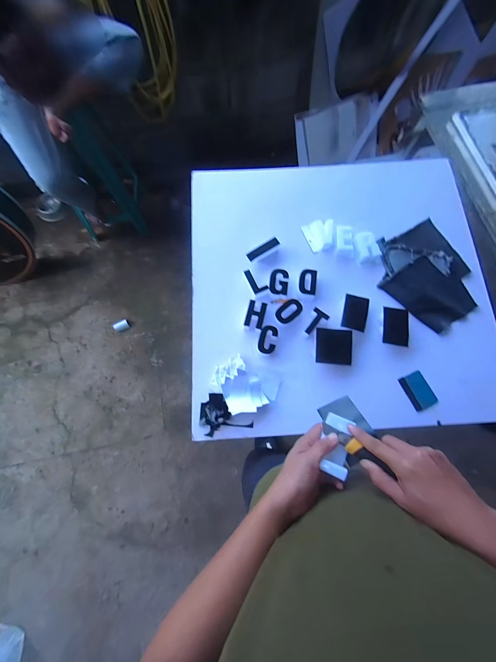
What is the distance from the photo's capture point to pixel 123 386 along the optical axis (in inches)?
57.37

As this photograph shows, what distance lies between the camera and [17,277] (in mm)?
1584

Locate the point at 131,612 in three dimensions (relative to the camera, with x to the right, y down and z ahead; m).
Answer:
(-0.507, 1.220, 1.162)

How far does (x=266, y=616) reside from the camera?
24.8cm

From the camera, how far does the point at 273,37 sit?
1285mm

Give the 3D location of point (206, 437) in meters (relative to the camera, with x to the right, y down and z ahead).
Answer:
(-0.110, 0.279, 0.701)

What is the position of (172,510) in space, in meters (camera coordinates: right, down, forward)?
(-0.359, 0.851, 1.273)

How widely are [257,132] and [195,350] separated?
1549 millimetres

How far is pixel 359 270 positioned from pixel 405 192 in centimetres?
35.6

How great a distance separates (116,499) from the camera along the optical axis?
129.9cm

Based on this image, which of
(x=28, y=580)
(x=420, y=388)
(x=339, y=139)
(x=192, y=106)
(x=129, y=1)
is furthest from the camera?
(x=339, y=139)

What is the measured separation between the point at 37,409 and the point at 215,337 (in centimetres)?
126.2

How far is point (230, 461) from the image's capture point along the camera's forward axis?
1.386 meters

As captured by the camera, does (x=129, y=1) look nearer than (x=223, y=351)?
No

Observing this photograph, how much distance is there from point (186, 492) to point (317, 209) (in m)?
1.395

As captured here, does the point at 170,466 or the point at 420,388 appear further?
the point at 170,466

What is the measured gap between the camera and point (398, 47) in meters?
1.411

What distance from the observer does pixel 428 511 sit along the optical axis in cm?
31.9

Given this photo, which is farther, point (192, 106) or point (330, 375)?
point (192, 106)

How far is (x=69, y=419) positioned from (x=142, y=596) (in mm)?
884

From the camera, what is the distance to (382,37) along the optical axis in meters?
1.356

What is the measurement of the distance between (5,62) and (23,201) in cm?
96.6

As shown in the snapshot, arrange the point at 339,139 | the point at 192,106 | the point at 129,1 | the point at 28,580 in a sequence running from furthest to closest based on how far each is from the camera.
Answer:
1. the point at 339,139
2. the point at 192,106
3. the point at 28,580
4. the point at 129,1
